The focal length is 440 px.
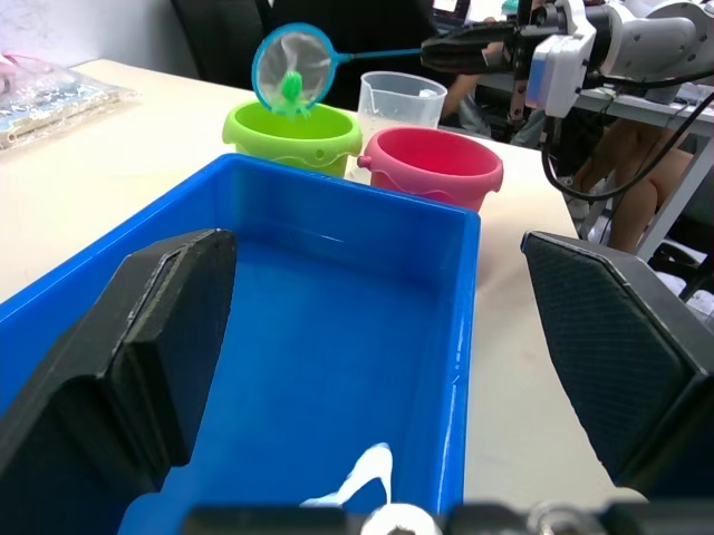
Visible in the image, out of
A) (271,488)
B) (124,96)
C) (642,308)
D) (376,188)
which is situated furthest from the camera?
(124,96)

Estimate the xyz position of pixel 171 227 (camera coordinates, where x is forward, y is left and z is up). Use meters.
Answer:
(0.269, 0.113, 0.024)

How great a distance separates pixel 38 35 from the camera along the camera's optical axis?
65.6cm

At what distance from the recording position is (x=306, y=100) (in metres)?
0.381

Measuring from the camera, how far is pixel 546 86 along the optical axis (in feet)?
0.931

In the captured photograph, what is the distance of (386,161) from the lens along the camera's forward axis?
33.7 cm

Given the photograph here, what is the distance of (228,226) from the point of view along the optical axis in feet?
1.126

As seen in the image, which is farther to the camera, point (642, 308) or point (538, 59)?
point (538, 59)

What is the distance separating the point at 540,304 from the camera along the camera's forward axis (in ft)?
0.307

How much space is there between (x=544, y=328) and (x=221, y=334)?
0.066 meters

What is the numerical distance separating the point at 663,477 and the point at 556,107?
0.917ft

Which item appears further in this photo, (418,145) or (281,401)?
(418,145)

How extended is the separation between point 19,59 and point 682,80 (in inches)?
30.04

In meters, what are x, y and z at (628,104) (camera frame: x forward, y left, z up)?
(1.113, -0.702, 0.416)

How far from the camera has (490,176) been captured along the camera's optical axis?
32.3 centimetres

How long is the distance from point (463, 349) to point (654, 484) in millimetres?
129

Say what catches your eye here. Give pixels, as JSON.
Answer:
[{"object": "clear cup", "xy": [399, 98]}]

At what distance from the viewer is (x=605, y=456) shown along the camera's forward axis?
0.071 meters
